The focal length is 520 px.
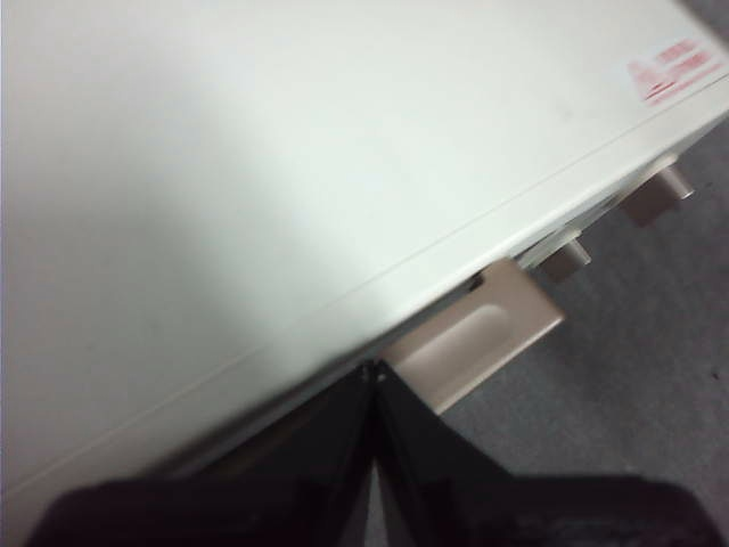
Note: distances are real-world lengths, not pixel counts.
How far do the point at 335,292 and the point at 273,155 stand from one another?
45 mm

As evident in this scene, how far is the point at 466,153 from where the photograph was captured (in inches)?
6.51

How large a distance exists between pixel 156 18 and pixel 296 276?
96 millimetres

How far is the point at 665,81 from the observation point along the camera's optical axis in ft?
0.652

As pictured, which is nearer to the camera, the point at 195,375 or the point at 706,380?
the point at 195,375

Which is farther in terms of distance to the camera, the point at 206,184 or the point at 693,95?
the point at 693,95

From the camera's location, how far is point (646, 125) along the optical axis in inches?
7.35

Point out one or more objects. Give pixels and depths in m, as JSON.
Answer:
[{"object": "bar handle", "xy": [478, 341], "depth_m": 0.151}]

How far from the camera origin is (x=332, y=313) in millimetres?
136

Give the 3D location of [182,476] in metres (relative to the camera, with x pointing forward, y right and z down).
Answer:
(0.123, -0.045, 0.048)

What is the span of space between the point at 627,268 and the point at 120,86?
39.4 cm

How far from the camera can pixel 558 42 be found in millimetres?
195

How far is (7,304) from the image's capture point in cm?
12.2

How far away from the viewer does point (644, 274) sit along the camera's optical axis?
0.425 m

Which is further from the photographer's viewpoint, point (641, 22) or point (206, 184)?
point (641, 22)

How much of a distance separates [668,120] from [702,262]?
0.309 meters

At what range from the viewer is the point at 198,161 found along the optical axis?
14.6 cm

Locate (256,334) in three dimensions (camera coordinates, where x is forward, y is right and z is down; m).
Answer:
(0.130, -0.029, 0.015)
